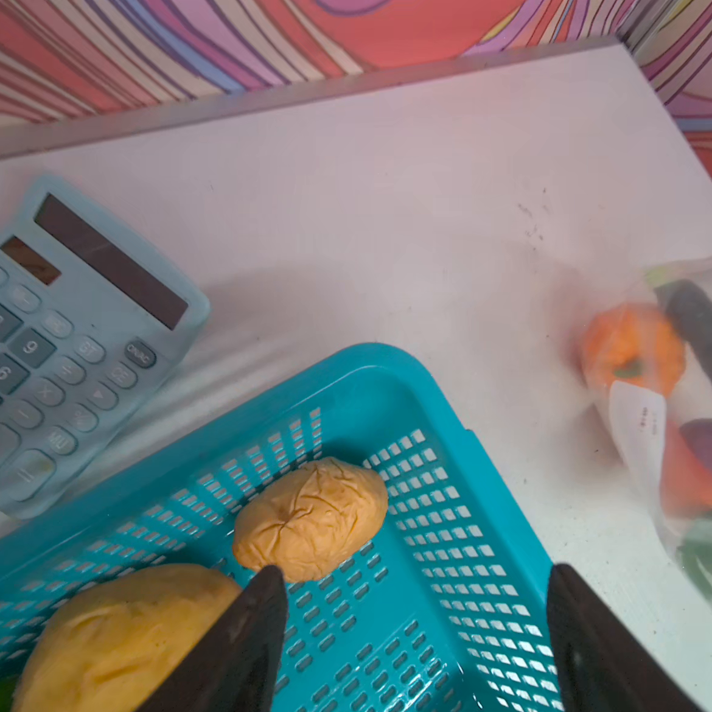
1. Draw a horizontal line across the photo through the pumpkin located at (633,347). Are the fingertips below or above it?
The fingertips appear below the pumpkin located at (633,347) in the photo.
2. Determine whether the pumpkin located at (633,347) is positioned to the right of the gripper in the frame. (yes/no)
yes
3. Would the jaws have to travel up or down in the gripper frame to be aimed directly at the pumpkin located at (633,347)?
You'd move down.
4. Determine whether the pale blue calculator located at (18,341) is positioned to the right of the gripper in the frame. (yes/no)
no
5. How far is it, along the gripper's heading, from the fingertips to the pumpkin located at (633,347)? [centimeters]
21.2 cm or so.
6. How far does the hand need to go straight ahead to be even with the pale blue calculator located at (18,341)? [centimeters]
14.4 cm.
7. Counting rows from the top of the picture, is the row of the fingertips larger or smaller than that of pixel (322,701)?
The row number is smaller for the fingertips.
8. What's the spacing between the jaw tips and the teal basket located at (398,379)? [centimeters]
It's 11.2 cm.
